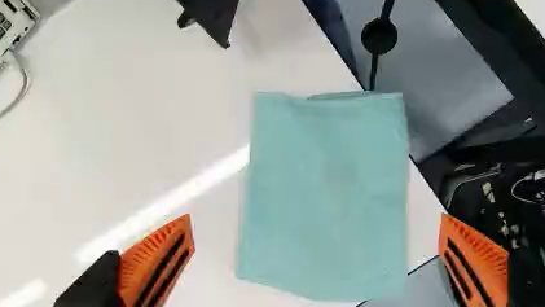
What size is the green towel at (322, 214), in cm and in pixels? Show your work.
Real span ~ 24.3 cm
Opposite edges: (321, 299), (324, 94)
Span in the image = sqrt((324 - 321)**2 + (299 - 94)**2) = 205 px
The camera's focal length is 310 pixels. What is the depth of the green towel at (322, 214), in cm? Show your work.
Depth = focal length * real span / span in the image = 310 * 24.3 / 205 = 36.7 cm
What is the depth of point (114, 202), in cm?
40.2
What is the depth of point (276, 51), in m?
0.396
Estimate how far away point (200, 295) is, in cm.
38.6
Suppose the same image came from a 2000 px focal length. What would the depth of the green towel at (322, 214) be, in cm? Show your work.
Depth = focal length * real span / span in the image = 2000 * 24.3 / 205 = 237.1 cm
